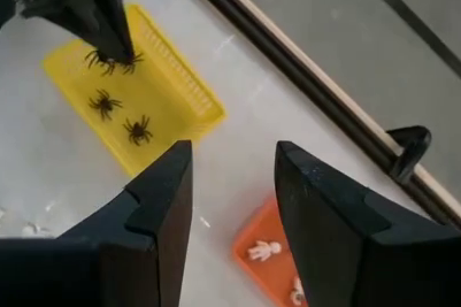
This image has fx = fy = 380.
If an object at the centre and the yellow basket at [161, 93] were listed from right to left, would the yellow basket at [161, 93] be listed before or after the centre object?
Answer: After.
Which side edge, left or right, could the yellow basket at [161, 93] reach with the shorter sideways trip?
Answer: Left.
